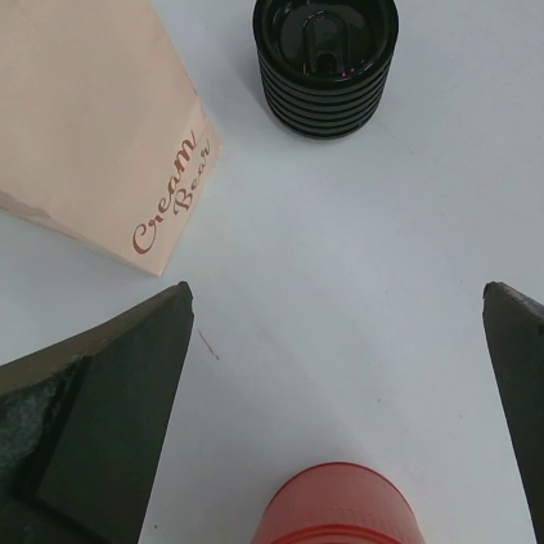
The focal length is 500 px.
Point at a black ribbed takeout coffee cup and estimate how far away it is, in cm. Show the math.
Position in the image: (327, 23)
Endpoints: (257, 48), (394, 48)
Apparent size = 394 - 257 = 137 px
Real size ~ 8.4 cm
Distance = focal length * real size / apparent size = 500 * 8.4 / 137 = 30.7 cm
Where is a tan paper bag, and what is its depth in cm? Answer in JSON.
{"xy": [67, 120], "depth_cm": 21.0}
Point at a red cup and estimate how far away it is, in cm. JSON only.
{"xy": [335, 502], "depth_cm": 23.4}
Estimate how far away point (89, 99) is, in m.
0.219
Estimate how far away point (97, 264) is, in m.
0.362
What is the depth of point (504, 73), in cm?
39.8
